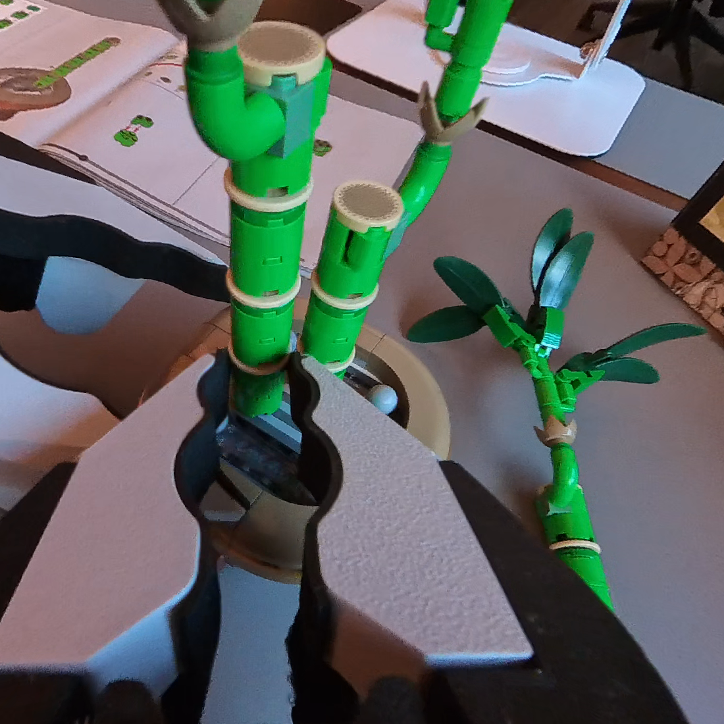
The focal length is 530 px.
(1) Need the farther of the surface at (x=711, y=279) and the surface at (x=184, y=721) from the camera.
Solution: the surface at (x=711, y=279)
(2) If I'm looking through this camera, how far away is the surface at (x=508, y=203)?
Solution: about 35.8cm
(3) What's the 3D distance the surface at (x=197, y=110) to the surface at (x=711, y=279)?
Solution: about 30.9cm
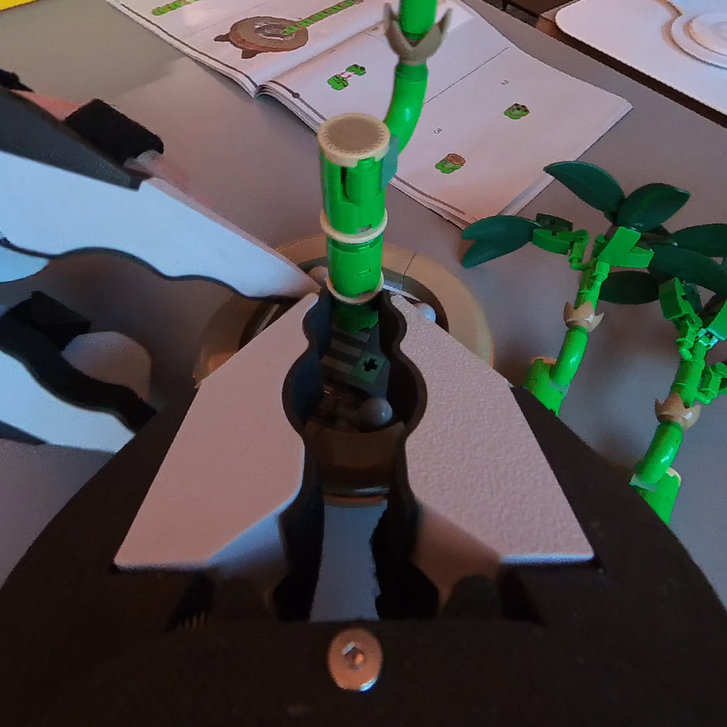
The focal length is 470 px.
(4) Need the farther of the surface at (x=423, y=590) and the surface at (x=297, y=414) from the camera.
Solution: the surface at (x=423, y=590)
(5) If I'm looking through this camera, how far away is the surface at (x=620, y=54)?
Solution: about 33.6cm
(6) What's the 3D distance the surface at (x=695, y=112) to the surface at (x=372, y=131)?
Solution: about 33.6cm
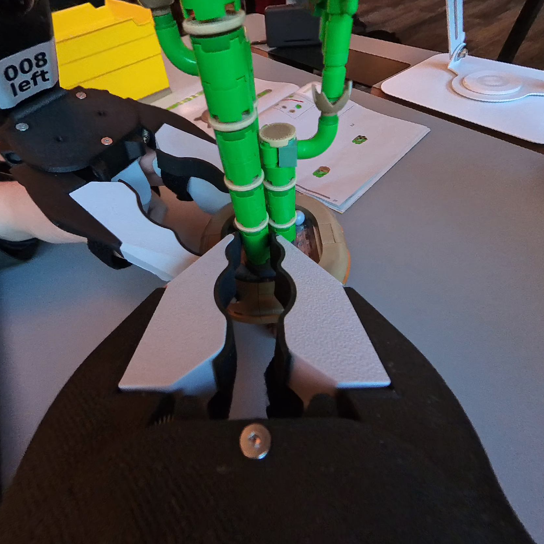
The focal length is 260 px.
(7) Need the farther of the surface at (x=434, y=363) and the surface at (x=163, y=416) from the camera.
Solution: the surface at (x=434, y=363)
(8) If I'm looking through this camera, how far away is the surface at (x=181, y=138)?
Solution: about 16.5cm
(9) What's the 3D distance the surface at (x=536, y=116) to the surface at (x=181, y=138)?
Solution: about 38.5cm
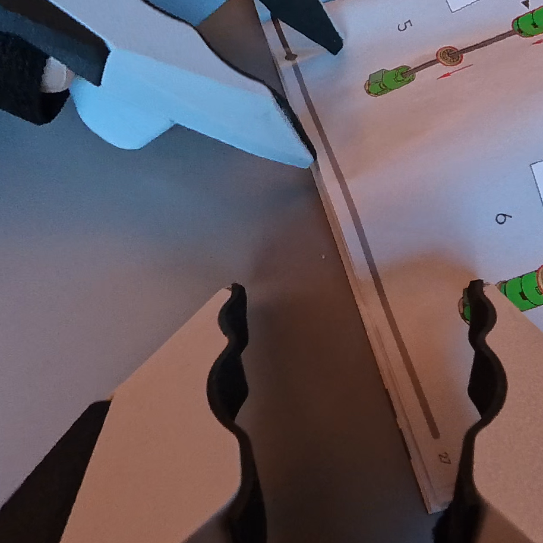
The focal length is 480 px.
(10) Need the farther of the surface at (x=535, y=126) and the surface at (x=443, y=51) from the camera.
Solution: the surface at (x=443, y=51)
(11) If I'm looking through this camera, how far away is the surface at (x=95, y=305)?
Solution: about 17.7cm
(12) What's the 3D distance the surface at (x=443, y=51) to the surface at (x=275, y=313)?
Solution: about 11.8cm
